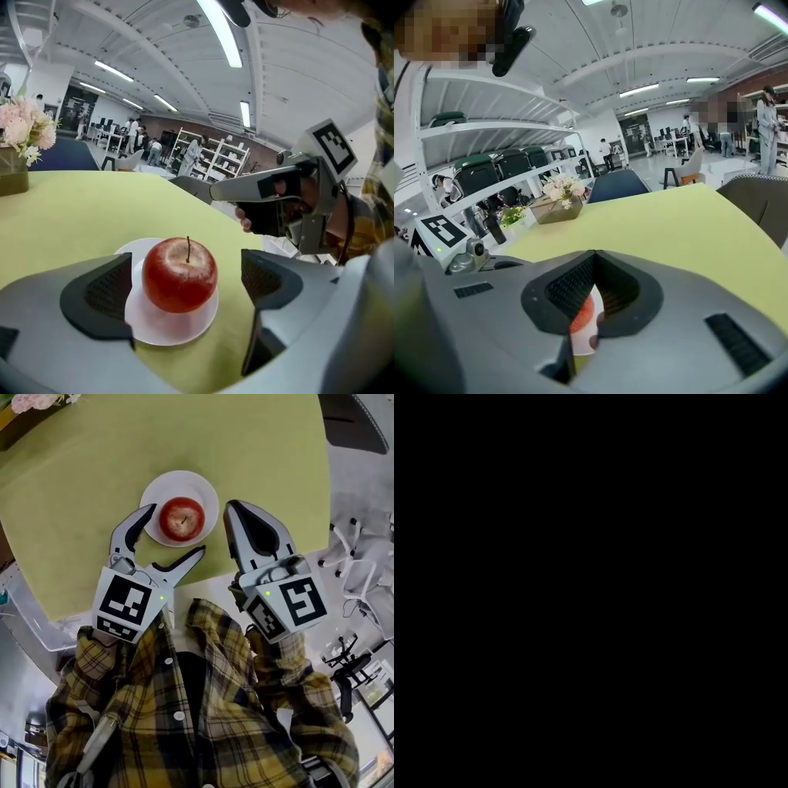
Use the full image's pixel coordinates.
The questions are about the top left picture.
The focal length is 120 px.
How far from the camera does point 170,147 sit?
15.641 feet

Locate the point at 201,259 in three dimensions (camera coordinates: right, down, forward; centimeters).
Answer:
(0.5, 6.0, 10.5)

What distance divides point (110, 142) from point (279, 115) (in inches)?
239.05

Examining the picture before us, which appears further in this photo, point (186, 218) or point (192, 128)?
point (192, 128)

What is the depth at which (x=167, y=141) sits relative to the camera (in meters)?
4.816

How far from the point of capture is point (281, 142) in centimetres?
358.7

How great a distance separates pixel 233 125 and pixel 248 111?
150.1cm

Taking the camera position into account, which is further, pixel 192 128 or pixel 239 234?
pixel 192 128

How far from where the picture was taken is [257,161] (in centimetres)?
398.0

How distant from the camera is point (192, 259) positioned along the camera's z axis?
0.101 metres

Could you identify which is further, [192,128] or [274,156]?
[192,128]

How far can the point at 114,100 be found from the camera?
386.5cm

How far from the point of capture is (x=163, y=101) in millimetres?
3411

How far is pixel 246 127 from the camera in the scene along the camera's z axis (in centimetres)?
359.9

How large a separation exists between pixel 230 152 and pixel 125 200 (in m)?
4.443

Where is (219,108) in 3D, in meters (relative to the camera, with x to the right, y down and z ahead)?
(0.810, -2.997, 3.358)

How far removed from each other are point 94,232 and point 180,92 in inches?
183.36

